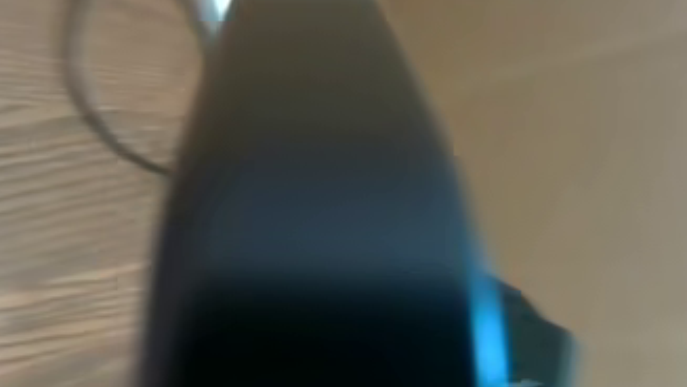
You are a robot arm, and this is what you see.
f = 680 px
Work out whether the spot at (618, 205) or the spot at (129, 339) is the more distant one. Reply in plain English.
Farther: the spot at (618, 205)

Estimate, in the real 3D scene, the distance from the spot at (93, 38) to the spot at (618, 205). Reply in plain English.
Approximately 707 mm.

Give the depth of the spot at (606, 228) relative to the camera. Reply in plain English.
Roughly 952 mm from the viewpoint.

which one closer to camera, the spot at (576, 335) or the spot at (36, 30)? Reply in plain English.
Pretty sure it's the spot at (36, 30).

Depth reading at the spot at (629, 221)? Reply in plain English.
Roughly 941 mm.

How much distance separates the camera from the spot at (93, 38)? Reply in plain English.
516 mm from the camera.

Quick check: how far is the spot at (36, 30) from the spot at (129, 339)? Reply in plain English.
I'd say 230 mm.

